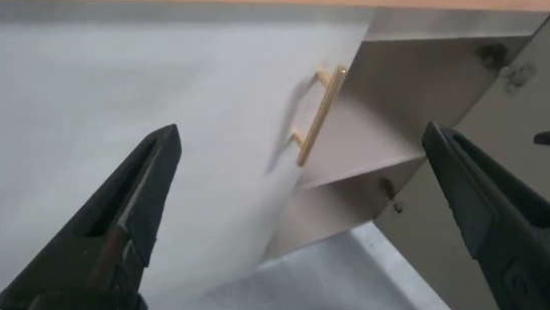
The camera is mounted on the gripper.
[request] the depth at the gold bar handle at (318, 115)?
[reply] Roughly 35 cm from the viewpoint.
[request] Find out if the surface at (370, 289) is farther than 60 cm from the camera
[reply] Yep.
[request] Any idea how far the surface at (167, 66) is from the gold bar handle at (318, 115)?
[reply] Somewhere around 17 cm.
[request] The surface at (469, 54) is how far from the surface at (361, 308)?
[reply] About 65 cm apart.
